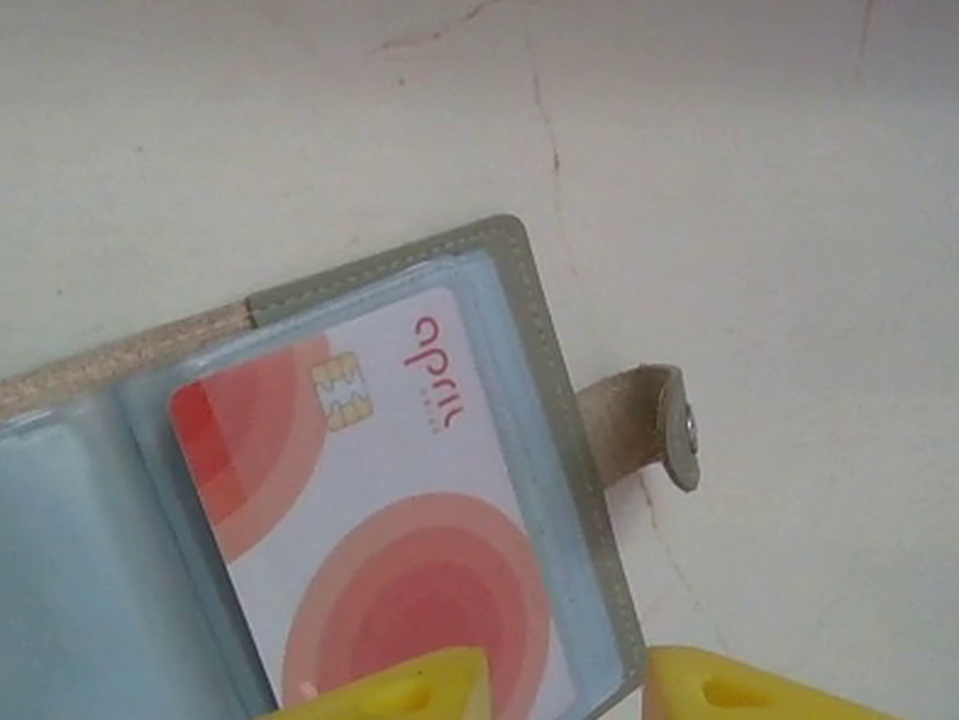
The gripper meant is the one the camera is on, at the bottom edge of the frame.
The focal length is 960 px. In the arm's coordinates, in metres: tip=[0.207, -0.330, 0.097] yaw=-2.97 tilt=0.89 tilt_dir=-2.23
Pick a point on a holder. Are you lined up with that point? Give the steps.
Holder: at (59, 489)
Going straight down, the gripper lands at: (260, 608)
Error right in the image: about -0.028 m
Error up in the image: about 0.019 m
Image right, in the arm's axes = (cos(yaw), sin(yaw)) = (cos(-2.97), sin(-2.97)) = (-0.985, -0.171)
Image up, in the arm's axes = (-sin(yaw), cos(yaw)) = (0.171, -0.985)
Move = error right * image right + error up * image up = -0.028 * (-0.985, -0.171) + 0.019 * (0.171, -0.985) = (0.031, -0.014) m
Target = tip + move = (0.207, -0.330) + (0.031, -0.014) = (0.238, -0.344) m
Distance to move = sqrt(0.031^2 + (-0.014)^2) = 0.034 m
Lined up (within 0.02 m)? 0.034 >= 0.02, so no
